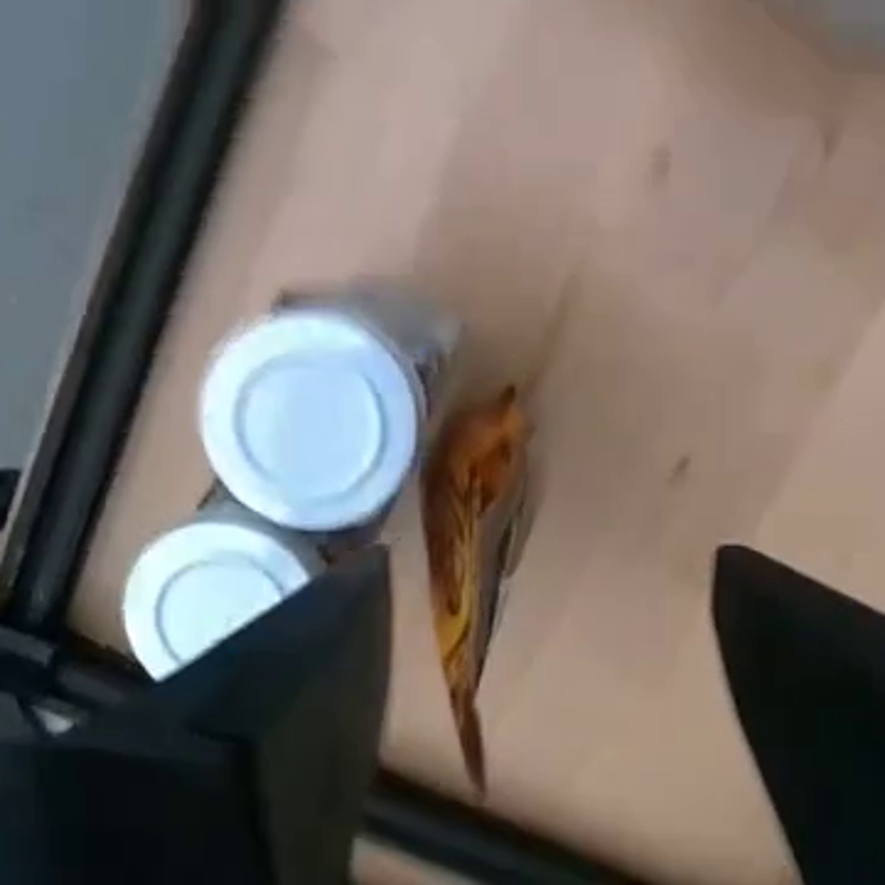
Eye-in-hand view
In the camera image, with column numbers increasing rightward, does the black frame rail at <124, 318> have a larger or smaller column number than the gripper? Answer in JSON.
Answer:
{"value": "smaller"}
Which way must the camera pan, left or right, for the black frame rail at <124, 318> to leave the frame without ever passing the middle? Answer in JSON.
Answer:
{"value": "right"}
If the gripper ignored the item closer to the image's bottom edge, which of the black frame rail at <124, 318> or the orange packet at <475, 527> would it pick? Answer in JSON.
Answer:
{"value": "the black frame rail"}
